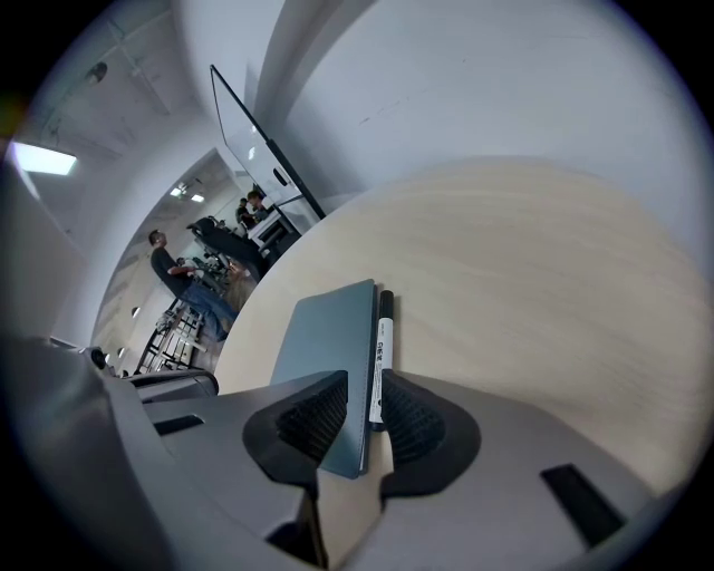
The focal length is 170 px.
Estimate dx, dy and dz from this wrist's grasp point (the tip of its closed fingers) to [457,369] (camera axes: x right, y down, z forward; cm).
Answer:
(8.7, 1.4, 1.4)

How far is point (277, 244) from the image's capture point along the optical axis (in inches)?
53.26

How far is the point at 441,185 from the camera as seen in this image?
341 millimetres

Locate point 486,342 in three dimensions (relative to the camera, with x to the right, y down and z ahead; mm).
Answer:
(107, 46, 121)

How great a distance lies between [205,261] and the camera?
3.968m

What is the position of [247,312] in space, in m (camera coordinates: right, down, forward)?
(-0.328, 0.069, 0.431)

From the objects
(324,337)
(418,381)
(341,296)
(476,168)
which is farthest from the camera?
(476,168)

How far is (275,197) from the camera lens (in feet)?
4.573

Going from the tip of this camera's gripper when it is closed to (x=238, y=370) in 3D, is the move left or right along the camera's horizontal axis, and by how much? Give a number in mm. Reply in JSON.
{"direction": "left", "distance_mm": 241}

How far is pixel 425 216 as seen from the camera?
28.5cm

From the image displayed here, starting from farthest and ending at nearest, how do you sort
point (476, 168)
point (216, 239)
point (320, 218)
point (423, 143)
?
point (216, 239) > point (320, 218) > point (423, 143) > point (476, 168)

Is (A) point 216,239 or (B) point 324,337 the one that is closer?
(B) point 324,337

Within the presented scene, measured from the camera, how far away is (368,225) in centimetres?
37.5

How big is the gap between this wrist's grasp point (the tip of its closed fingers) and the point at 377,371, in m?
0.055

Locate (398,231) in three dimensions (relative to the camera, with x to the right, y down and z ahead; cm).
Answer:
(7.0, -10.6, 29.6)

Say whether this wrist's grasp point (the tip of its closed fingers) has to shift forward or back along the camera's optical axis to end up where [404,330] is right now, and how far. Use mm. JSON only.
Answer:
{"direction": "forward", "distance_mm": 64}

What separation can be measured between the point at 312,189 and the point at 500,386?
1.813 m

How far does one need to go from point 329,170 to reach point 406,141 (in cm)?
70.8

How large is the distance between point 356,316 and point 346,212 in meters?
0.436

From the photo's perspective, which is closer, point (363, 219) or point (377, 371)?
point (377, 371)

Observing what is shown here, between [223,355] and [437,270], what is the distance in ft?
1.713

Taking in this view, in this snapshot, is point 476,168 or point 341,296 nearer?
point 341,296

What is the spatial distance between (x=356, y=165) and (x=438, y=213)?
806mm

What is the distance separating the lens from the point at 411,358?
0.485ft

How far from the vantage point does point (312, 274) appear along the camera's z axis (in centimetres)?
35.6

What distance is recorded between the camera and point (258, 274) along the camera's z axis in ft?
4.377

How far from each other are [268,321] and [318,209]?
2.505 ft
